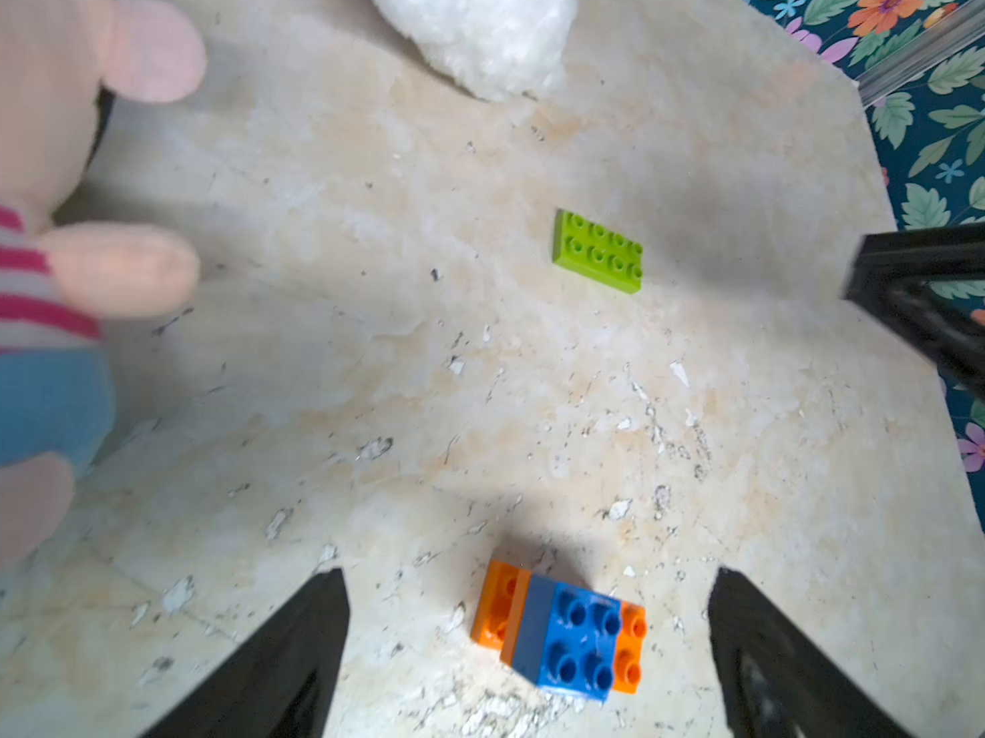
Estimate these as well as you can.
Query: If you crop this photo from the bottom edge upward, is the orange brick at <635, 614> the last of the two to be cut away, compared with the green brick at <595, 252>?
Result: No
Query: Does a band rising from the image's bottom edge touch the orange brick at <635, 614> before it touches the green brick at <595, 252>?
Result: Yes
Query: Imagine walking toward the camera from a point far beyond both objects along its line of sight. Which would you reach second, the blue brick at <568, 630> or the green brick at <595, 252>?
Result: The blue brick
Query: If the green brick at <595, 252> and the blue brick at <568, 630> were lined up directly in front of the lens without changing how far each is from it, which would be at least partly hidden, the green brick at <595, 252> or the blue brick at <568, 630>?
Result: The green brick
